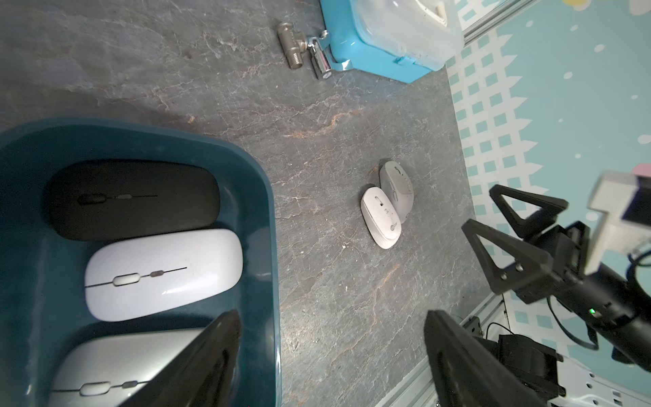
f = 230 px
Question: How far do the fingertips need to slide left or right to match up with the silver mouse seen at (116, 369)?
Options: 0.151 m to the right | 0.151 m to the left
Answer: 0.151 m to the left

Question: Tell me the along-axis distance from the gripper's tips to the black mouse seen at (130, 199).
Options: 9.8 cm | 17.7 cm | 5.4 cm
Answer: 9.8 cm

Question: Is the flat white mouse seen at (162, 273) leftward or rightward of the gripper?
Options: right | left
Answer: left

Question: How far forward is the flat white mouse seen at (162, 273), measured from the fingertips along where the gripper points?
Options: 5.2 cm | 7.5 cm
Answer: 7.5 cm

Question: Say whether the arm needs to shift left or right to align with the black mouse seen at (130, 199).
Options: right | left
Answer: left

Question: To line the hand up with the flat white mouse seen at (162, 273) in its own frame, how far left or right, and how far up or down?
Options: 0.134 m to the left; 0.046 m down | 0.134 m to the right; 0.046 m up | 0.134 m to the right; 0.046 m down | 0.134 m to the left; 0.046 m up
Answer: 0.134 m to the left; 0.046 m down

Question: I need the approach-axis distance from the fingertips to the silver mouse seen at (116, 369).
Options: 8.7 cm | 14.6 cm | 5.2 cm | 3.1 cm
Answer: 3.1 cm

